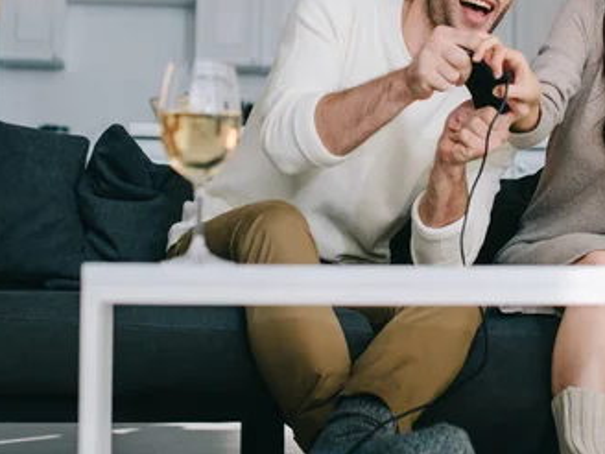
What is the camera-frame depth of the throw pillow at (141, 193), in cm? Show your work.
Opposite edges: (118, 124), (118, 261)
Actual size across the line of sight ≈ 27.5 cm
Apparent size = 261 - 124 = 137 px
Focal length ≈ 1250 px
Depth = focal length * actual size / apparent size = 1250 * 27.5 / 137 = 250.9 cm
